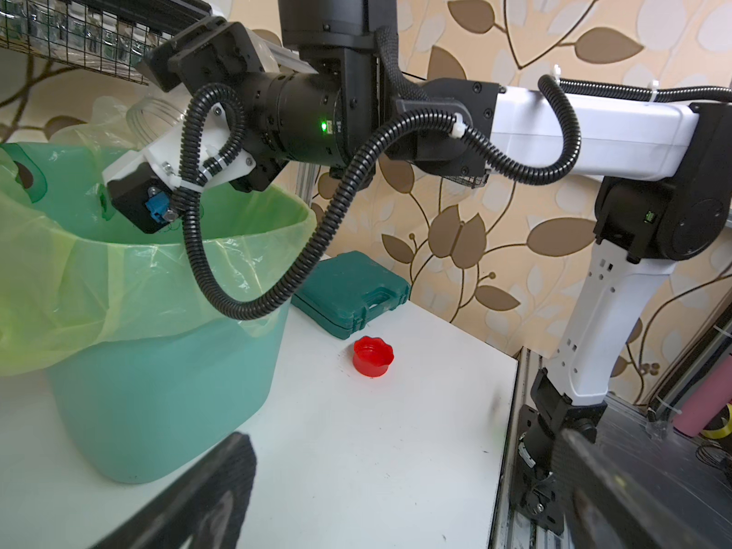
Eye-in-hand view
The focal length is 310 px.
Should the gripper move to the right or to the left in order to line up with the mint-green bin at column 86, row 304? left
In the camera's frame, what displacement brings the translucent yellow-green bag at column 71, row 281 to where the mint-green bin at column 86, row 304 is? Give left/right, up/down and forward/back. 3 millimetres to the right, 14 millimetres down, 6 millimetres forward
